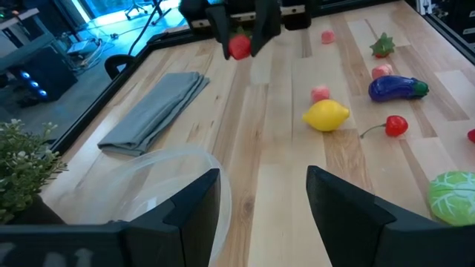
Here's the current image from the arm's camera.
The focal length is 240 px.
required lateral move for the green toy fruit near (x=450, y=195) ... right
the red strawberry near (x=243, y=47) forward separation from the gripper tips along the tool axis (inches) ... 9
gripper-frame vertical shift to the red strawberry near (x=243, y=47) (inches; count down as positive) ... -2
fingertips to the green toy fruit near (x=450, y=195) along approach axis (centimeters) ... 8
